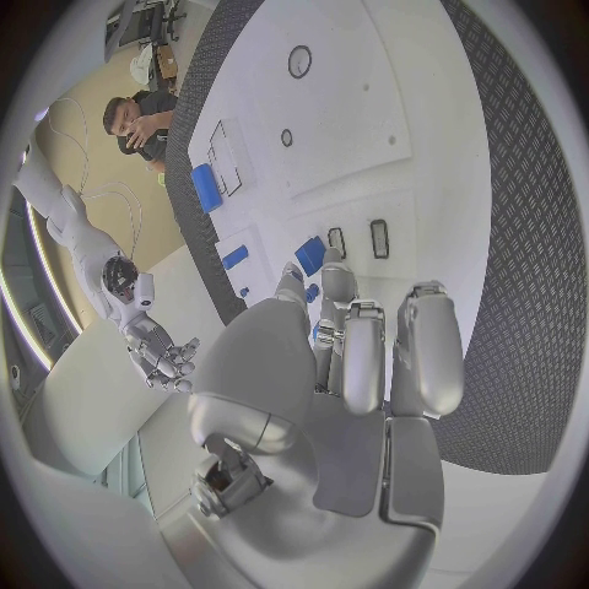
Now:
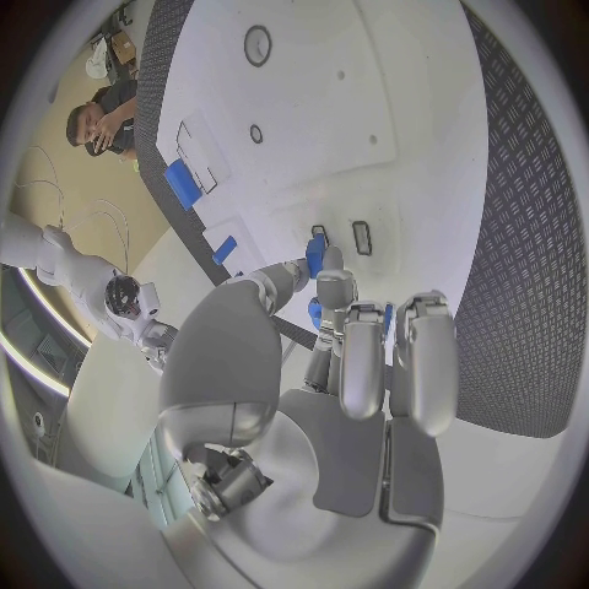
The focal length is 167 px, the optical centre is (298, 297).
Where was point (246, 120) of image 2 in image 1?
[279, 125]
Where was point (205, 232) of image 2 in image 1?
[217, 243]
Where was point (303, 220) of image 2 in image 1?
[321, 223]
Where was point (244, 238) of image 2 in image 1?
[257, 247]
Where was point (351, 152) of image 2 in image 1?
[372, 152]
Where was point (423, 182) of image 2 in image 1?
[436, 179]
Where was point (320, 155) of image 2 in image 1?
[344, 155]
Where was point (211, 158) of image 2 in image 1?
[240, 159]
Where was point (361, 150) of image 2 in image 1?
[381, 149]
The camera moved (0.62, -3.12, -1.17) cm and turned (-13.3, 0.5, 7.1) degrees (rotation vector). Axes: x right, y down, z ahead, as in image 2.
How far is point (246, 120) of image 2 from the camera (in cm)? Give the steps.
Match in image 1: (279, 125)
Lens distortion: too large to triangulate
Estimated depth ≈ 9.4 cm
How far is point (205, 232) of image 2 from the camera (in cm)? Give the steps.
Match in image 1: (217, 243)
Lens distortion: too large to triangulate
Estimated depth ≈ 27.8 cm
